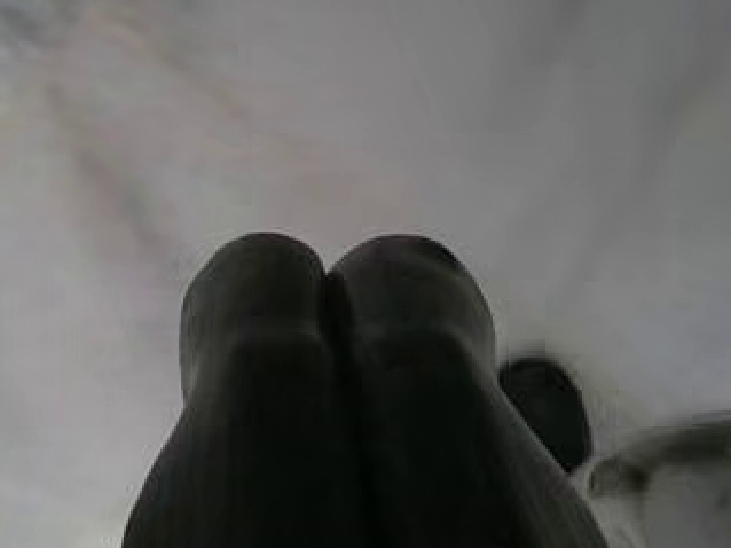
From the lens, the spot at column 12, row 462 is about 26.2 in away.
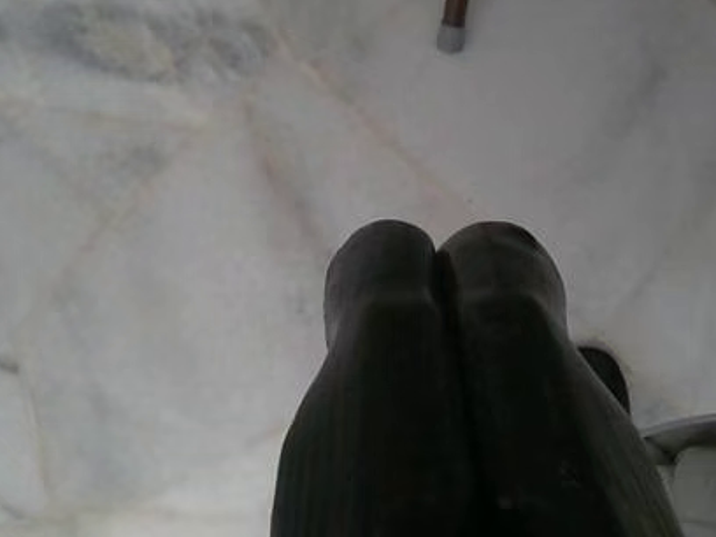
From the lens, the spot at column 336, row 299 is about 3.6 in away.
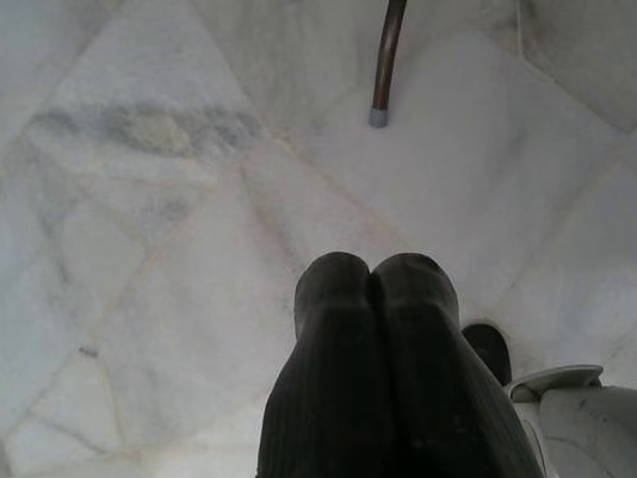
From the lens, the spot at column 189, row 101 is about 28.1 in away.
